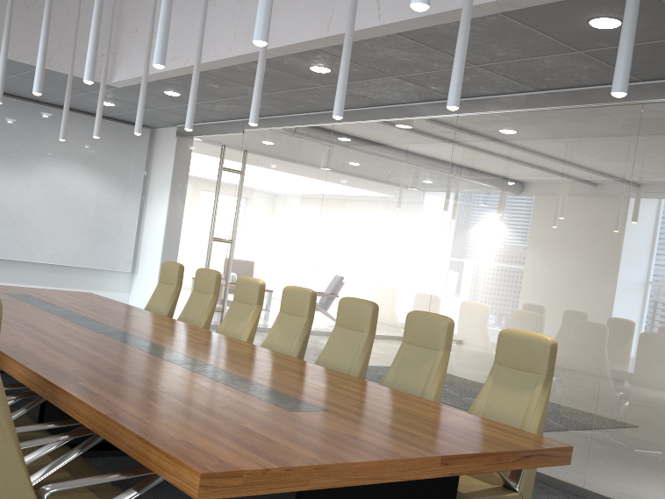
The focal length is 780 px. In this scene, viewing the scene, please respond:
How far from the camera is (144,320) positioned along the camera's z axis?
7047mm

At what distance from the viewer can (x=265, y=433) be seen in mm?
3405

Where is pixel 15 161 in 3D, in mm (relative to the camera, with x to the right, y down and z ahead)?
(-4914, -1362, 11865)

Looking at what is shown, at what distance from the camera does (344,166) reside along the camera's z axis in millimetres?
9446

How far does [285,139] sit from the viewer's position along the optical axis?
10424mm

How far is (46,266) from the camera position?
492 inches

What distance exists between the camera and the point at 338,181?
9503 millimetres

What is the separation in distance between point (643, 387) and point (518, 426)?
1833 mm

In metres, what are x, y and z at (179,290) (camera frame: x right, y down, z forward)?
(-1.73, 0.47, 8.70)

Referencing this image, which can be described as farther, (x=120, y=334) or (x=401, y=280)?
(x=401, y=280)

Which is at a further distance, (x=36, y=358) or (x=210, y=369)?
(x=210, y=369)

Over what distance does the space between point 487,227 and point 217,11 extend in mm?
3444

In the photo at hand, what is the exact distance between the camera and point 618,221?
668 cm

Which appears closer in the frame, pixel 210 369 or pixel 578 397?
pixel 210 369

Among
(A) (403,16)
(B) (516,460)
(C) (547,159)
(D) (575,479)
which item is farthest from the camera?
(C) (547,159)

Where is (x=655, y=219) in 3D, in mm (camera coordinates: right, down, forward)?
(2599, -237, 6432)

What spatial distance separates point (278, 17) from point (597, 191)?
125 inches

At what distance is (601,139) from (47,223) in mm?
8745

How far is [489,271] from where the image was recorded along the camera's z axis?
7.63 meters

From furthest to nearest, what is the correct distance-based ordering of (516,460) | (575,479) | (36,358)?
(575,479)
(36,358)
(516,460)

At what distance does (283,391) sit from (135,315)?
130 inches

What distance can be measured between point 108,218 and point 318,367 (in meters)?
8.25

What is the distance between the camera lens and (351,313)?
6.40 m
